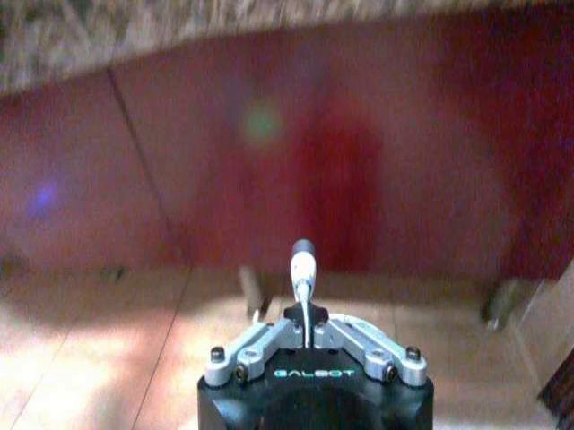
pixel (482, 410) distance from lens	61.3 centimetres.
depth of pixel (551, 124)	41.6 centimetres.
depth of pixel (385, 134)	45.4 centimetres.
